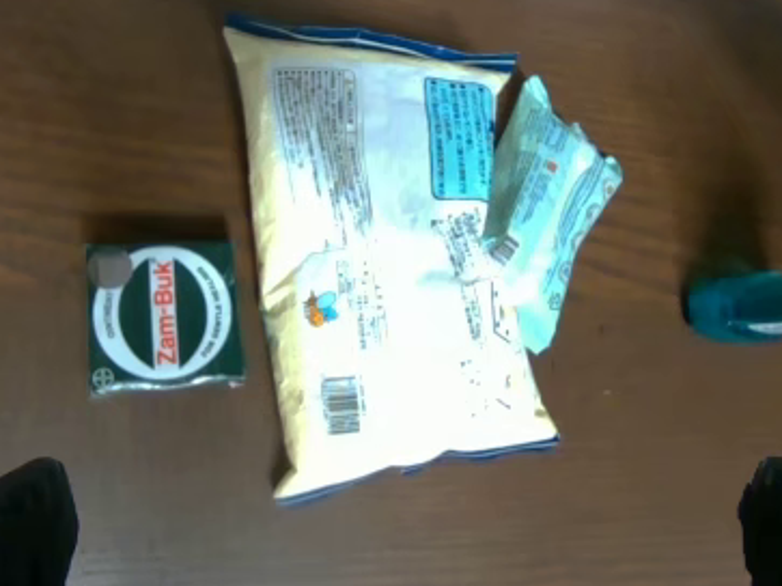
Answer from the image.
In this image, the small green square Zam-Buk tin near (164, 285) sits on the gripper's left.
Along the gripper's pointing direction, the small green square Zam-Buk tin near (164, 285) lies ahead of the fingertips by 19 centimetres.
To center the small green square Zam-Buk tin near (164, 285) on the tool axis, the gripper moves 10 centimetres left and 7 centimetres down.
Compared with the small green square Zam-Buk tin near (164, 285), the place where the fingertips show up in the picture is lower.
